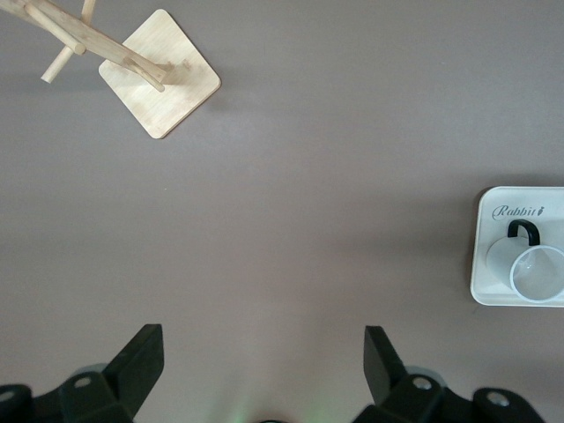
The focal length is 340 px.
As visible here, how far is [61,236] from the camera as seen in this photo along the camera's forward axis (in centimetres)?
66.5

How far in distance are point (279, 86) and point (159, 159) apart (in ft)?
0.84

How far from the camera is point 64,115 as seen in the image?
624 millimetres

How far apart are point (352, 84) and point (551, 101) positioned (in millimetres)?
335

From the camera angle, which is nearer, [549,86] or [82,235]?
[549,86]

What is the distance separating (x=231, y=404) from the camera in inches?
27.84

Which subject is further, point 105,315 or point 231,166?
point 105,315

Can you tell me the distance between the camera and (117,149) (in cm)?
63.0

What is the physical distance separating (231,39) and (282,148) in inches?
8.08

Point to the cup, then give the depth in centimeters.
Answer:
[528, 265], 60.4 centimeters

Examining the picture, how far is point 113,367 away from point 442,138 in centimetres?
61.0

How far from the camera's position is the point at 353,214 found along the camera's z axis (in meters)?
0.62

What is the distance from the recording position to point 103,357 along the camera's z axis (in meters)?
0.71

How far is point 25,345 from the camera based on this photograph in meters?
0.71

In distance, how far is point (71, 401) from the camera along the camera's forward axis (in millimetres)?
96

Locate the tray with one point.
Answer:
(493,281)

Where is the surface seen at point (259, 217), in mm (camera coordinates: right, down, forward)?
(-47, 4, 635)

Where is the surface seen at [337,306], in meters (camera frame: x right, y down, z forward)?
(0.100, 0.175, 0.655)
